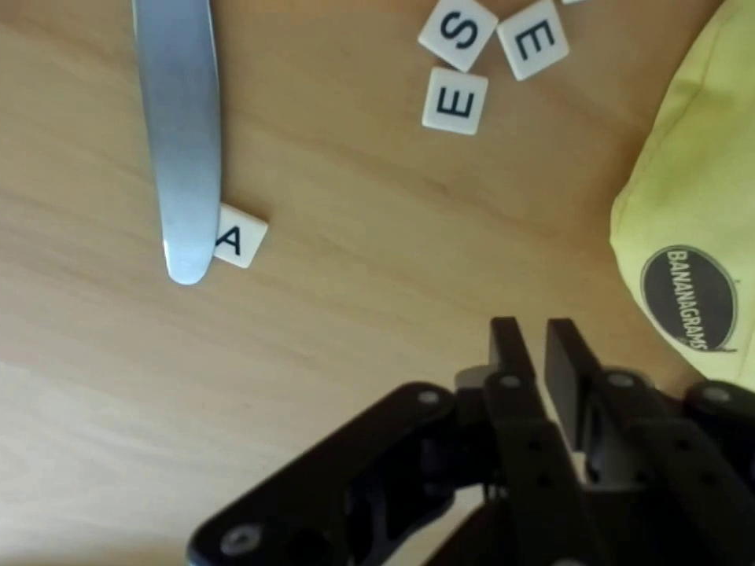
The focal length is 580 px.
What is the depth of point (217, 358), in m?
0.230
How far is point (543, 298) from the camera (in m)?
0.234
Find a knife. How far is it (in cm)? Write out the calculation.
Pixel: (174, 38)
Edges: (149, 143), (220, 136)
Span in pixels = √((220 - 149)² + (143 - 136)²) = 71 px
True span ≈ 2.2 cm
Distance from the camera = focal length · true span / span in pixels = 580 · 2.2 / 71 = 18.0 cm
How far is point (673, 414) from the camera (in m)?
0.116
